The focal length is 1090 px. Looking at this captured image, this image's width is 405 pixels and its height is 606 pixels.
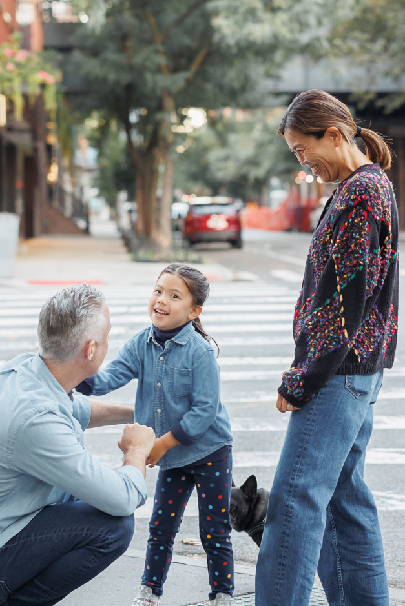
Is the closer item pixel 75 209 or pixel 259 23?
pixel 259 23

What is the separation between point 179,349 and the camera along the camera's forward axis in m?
3.89

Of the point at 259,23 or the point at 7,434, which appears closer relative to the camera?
the point at 7,434

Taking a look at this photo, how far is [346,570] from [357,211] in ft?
4.15

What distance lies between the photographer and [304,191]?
72148 millimetres

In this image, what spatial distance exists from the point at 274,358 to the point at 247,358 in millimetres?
259

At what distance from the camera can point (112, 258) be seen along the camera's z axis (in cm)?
2705

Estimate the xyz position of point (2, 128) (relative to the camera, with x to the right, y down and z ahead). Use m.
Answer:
(-5.25, -4.58, 28.47)

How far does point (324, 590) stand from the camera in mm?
4056

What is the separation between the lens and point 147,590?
405 centimetres

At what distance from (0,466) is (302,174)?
2415 inches

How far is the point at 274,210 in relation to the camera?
212 feet

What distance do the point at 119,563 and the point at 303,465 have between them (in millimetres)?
1505

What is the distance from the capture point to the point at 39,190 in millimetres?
44913

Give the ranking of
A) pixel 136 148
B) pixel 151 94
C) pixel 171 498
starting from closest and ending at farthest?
pixel 171 498 → pixel 151 94 → pixel 136 148

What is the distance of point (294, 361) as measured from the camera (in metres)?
3.54

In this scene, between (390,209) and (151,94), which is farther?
(151,94)

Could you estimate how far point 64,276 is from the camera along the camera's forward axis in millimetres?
20879

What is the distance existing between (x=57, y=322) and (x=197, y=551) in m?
2.10

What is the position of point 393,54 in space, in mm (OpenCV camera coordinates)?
(6506, -8485, 36854)

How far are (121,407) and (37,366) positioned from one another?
24.4 inches

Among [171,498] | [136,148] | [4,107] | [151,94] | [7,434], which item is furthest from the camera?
[136,148]

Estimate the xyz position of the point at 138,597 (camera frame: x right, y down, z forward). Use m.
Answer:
(-0.23, 1.06, 4.04)
